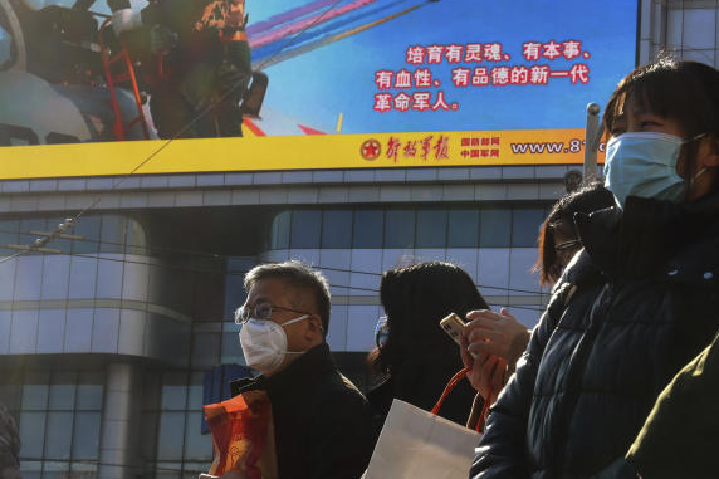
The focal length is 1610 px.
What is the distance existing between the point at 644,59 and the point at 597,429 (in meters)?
24.3

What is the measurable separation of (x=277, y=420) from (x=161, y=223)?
24790 millimetres

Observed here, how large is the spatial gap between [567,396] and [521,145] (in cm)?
2345

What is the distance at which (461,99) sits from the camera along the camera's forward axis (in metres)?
26.0

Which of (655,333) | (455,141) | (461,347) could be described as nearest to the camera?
(655,333)

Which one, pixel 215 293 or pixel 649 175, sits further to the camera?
pixel 215 293

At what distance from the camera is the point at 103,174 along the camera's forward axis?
91.7ft

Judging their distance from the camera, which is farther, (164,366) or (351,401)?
(164,366)

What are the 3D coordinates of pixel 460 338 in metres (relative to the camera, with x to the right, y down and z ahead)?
(0.24, 0.24, 3.91)

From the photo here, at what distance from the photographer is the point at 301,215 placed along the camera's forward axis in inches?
1114

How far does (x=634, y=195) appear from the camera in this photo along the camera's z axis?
2.81 metres

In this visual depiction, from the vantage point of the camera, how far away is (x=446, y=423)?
12.1 ft

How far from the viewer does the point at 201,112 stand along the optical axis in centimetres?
2752

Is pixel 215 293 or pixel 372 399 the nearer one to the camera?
pixel 372 399

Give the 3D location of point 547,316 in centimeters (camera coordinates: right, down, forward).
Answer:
(35, 14, 304)

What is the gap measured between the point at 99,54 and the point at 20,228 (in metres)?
3.76

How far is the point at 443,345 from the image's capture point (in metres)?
4.47

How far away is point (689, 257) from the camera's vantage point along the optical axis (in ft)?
8.75

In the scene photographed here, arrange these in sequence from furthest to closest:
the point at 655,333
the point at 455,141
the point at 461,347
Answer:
the point at 455,141 → the point at 461,347 → the point at 655,333

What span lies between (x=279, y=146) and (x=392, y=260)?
285 cm

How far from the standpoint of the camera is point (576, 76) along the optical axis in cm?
2554

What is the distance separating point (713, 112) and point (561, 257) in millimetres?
1000

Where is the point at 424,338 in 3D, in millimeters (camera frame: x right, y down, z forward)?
(179, 274, 4465)
